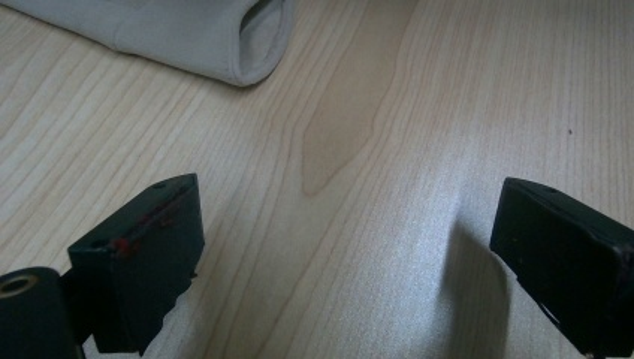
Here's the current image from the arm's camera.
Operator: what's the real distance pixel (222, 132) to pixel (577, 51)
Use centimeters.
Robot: Approx. 15.0 cm.
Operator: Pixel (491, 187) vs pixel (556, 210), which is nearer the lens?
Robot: Pixel (556, 210).
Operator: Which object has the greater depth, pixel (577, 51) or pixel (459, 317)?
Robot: Pixel (577, 51).
